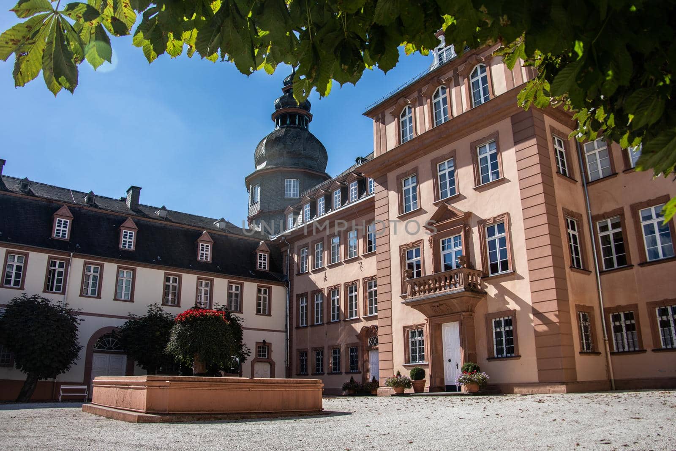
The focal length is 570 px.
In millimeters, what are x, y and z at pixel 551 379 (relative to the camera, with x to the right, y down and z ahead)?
(6715, 4858, 17844)

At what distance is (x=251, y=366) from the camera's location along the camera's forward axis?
34125 millimetres

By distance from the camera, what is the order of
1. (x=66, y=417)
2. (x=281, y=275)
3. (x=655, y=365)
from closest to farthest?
(x=66, y=417) → (x=655, y=365) → (x=281, y=275)

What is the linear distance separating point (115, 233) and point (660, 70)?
32254mm

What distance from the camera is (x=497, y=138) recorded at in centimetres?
2116

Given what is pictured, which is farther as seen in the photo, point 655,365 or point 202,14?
point 655,365

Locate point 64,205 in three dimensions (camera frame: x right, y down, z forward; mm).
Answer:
(-14866, -1077, 30734)

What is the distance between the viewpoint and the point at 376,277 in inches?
1118

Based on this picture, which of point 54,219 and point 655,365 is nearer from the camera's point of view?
point 655,365

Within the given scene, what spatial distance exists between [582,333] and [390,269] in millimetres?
8513

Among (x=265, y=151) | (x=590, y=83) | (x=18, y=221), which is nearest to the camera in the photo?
(x=590, y=83)

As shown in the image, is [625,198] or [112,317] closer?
[625,198]

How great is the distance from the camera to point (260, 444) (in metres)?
8.09

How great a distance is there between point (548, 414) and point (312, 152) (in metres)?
35.7

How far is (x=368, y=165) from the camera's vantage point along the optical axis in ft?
86.9

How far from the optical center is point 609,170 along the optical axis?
20656 mm

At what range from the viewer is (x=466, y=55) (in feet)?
73.4

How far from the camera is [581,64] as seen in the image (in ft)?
11.6

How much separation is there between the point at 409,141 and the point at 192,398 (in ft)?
51.0

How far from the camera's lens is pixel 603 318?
19.6 metres

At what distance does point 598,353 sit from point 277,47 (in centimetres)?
1844

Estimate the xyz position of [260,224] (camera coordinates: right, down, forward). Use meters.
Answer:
(-5.91, -0.10, 43.16)

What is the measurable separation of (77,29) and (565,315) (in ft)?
58.3
